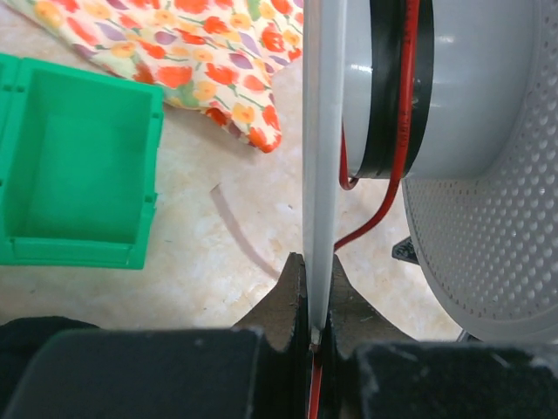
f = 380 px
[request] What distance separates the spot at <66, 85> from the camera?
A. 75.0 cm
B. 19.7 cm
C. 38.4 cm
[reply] C
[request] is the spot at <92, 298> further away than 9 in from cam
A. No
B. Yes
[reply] B
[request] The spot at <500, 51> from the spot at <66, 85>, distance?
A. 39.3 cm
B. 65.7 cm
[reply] A
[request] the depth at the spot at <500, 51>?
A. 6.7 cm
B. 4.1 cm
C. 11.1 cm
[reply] C
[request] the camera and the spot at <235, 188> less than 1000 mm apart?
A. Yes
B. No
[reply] A
